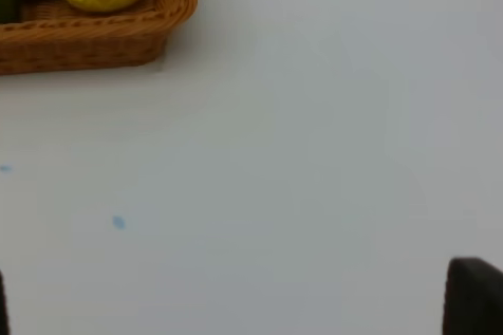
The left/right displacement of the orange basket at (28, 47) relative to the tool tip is 14.2 cm left.
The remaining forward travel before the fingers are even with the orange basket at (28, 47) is 39.3 cm.
